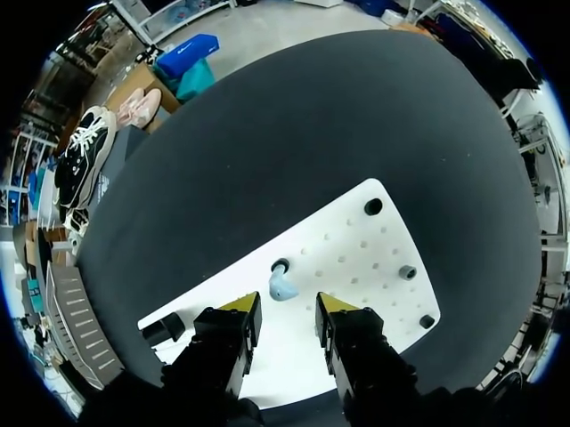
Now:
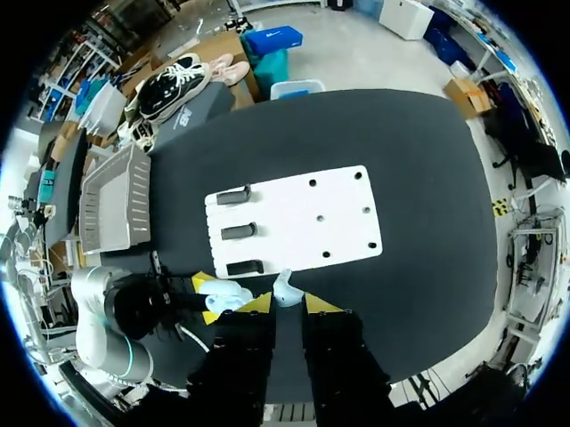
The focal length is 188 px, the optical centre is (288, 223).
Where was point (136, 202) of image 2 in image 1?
[86, 335]
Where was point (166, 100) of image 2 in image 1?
[77, 177]
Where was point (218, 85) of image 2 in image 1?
[127, 131]
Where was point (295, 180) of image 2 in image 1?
[247, 268]
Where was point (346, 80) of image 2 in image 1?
hidden
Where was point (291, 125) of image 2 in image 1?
[202, 149]
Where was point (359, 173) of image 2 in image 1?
[380, 202]
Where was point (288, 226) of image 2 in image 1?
[273, 352]
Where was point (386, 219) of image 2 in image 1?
[441, 260]
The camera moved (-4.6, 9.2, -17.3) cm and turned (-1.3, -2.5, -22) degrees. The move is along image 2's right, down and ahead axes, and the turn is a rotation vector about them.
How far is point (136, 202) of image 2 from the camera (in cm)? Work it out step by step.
In image 1: (86, 335)
Lens distortion: too large to triangulate
Depth ≈ 31.1 cm
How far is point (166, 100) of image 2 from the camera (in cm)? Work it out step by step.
In image 1: (77, 177)
Lens distortion: too large to triangulate
Depth ≈ 42.1 cm
